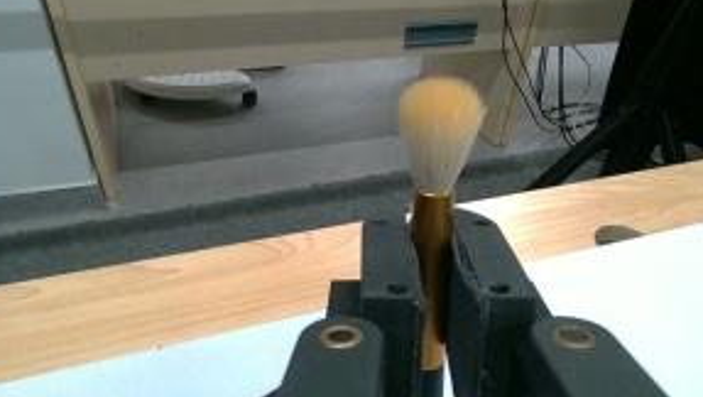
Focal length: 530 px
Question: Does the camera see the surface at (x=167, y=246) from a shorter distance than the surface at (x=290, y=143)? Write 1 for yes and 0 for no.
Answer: 1

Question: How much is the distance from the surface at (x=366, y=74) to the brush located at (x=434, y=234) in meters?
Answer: 2.06 m

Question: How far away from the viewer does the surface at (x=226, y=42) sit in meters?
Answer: 1.27 m

